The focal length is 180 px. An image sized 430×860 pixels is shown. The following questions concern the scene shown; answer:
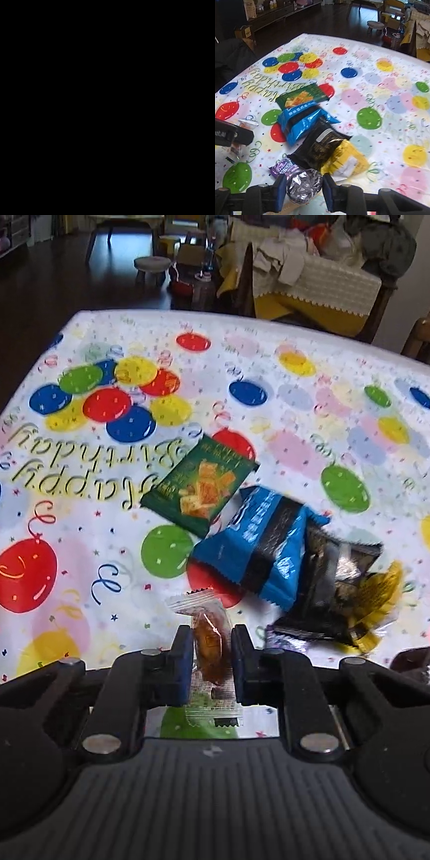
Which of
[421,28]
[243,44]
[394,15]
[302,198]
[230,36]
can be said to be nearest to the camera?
[302,198]

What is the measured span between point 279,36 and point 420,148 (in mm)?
2528

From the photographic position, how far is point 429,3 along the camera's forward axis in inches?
125.65

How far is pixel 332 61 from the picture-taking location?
439mm

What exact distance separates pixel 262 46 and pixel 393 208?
7.904ft

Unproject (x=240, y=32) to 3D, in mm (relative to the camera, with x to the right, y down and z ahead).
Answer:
(-941, -942, 1899)

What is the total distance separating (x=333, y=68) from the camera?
0.41m

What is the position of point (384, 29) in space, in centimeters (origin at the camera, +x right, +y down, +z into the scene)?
(99.5, -125.9, 259.6)

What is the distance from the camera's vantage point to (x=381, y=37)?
8.452 ft

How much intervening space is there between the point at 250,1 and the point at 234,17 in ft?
1.35

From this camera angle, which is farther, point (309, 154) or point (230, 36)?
point (230, 36)

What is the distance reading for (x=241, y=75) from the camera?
1.308 feet

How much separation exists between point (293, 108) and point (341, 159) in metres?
0.11

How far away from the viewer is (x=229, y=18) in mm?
1778

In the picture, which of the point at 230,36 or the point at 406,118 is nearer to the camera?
the point at 406,118

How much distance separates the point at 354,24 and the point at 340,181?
3.16m

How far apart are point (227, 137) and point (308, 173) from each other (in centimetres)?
6.7

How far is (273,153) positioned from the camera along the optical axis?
25.0 centimetres

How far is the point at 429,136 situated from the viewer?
0.28 meters

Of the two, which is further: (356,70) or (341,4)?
(341,4)

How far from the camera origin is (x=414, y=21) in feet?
5.15

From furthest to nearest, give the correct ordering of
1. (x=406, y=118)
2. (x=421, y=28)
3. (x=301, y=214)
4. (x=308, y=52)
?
(x=421, y=28) > (x=308, y=52) > (x=406, y=118) > (x=301, y=214)

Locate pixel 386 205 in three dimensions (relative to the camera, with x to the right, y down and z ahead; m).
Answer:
(0.031, 0.044, 0.071)
